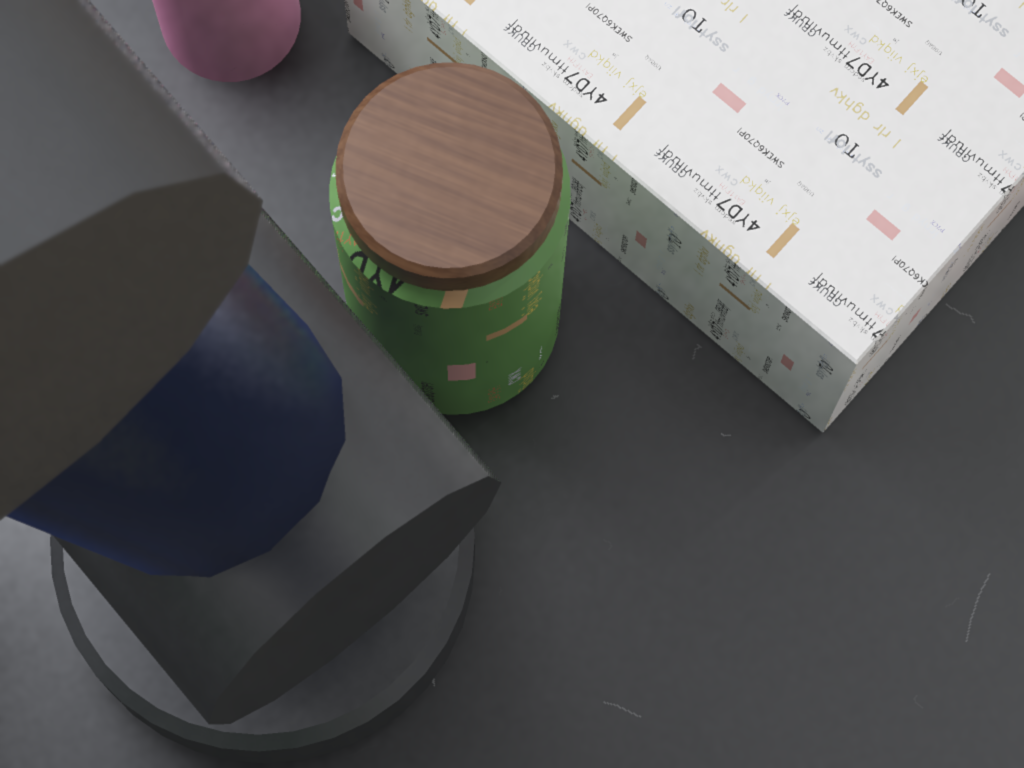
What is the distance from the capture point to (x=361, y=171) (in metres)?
0.69

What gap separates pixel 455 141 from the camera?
2.265ft

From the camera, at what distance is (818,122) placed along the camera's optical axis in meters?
0.75

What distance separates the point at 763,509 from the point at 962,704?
79 millimetres

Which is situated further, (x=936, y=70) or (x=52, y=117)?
(x=936, y=70)

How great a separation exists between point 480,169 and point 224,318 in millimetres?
199

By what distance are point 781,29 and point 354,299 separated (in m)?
0.14

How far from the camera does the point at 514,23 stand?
0.76 metres

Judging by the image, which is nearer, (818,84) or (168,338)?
(168,338)

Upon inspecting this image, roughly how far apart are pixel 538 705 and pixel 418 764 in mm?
38

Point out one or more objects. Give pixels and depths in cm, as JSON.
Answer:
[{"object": "jar", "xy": [454, 230], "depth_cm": 68.4}]

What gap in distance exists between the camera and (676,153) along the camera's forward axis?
750 millimetres

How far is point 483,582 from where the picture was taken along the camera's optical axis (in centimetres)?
80.0

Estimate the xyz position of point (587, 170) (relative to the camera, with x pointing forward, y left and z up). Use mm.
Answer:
(774, -21, 59)

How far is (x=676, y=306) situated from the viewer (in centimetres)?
81.6

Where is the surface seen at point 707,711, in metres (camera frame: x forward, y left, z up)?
(0.791, -0.055, -0.093)

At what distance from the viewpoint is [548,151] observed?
0.69m

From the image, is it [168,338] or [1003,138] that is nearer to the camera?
[168,338]
